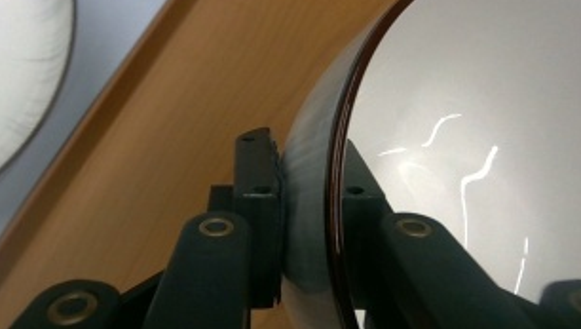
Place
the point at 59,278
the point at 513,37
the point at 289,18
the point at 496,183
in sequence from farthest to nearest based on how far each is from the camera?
the point at 289,18 → the point at 59,278 → the point at 496,183 → the point at 513,37

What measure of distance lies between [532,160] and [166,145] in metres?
0.14

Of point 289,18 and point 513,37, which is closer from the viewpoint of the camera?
point 513,37

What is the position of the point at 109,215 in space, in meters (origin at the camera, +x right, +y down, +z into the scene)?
(-0.080, 0.023, 0.175)

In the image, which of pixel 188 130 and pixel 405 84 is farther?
pixel 188 130

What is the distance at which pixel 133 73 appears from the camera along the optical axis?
0.598 feet

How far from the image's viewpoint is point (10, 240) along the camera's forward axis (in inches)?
6.12

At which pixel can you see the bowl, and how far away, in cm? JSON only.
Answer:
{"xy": [526, 147], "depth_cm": 12.0}

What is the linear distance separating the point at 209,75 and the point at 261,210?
5.21 inches

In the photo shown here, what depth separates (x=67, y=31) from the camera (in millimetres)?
160

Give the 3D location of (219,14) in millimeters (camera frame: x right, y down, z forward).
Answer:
(-35, -74, 205)

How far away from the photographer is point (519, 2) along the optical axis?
0.10 metres

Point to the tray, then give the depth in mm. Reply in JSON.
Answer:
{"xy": [173, 137], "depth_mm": 188}

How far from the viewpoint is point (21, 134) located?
15.5cm

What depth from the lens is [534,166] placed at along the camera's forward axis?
0.12 metres

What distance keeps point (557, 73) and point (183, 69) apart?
5.83 inches

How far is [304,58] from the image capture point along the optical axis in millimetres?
211

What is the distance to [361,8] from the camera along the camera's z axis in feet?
0.73

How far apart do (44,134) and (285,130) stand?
11.0cm
